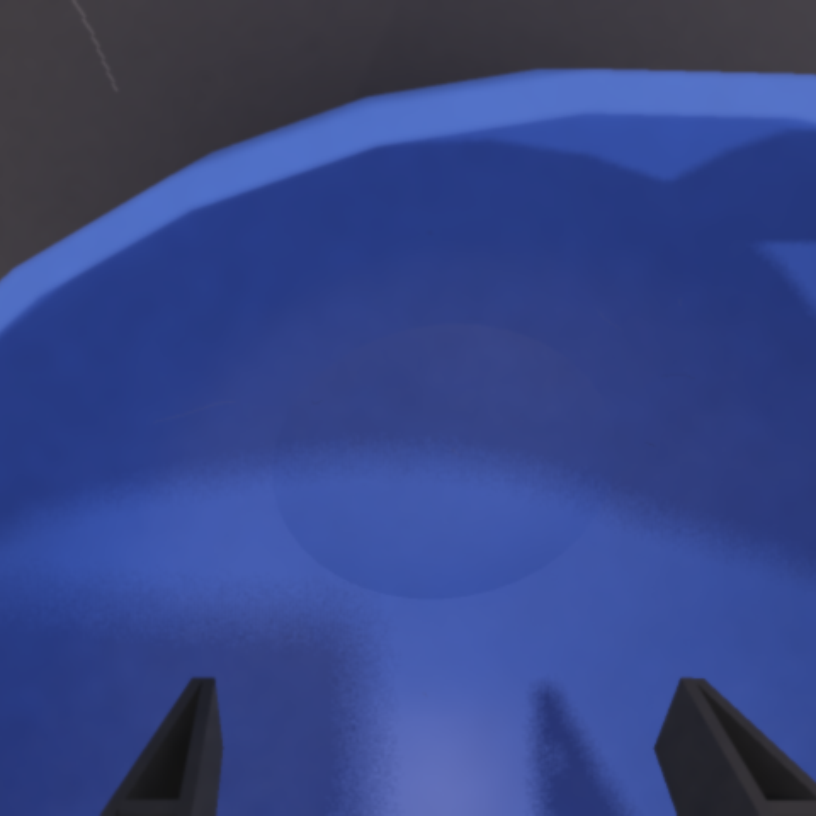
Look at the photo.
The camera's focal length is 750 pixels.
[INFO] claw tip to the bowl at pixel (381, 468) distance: 2.2 in
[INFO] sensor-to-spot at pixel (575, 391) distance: 6.1 in
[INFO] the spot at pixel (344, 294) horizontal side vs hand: Left
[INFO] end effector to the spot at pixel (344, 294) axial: 2.1 in
